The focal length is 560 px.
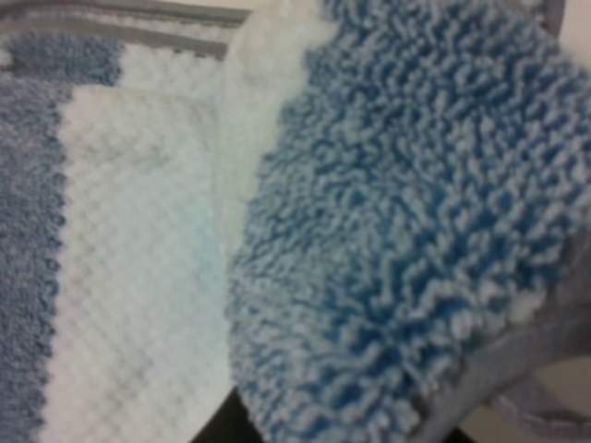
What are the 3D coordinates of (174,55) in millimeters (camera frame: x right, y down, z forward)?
(-48, -64, 217)

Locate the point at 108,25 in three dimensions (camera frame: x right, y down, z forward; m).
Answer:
(-0.073, -0.076, 0.218)

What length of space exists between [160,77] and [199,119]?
0.022 meters

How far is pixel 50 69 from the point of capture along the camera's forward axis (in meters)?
0.222

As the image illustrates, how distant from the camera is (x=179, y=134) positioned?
0.215 m

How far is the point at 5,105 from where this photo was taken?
8.42 inches

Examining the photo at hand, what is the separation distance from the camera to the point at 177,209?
0.716ft

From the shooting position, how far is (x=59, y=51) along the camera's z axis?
22.0 cm

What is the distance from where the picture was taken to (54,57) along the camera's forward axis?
221mm

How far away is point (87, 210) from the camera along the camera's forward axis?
0.216 metres

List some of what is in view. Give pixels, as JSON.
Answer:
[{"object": "terry cloth", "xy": [370, 212]}, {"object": "grey hem", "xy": [518, 360]}]

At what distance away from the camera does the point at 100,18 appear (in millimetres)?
220
